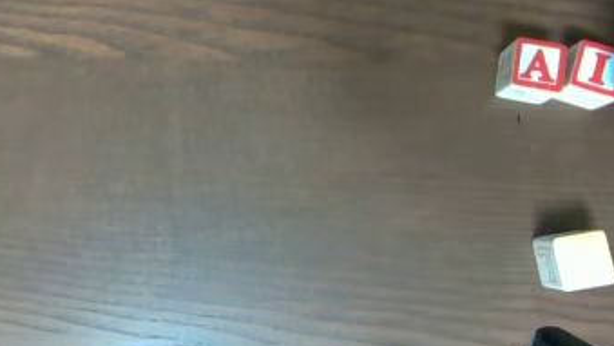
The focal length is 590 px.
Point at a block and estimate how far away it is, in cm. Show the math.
Pixel: (573, 254)
Edge pixels: (569, 232), (578, 289)
Size in the image = √((578 - 569)² + (289 - 232)²) = 58 px
Physical size ≈ 3.2 cm
Distance = focal length · physical size / size in the image = 590 · 3.2 / 58 = 32.6 cm
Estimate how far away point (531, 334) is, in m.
0.352
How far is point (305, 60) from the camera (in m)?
0.385
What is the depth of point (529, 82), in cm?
34.3
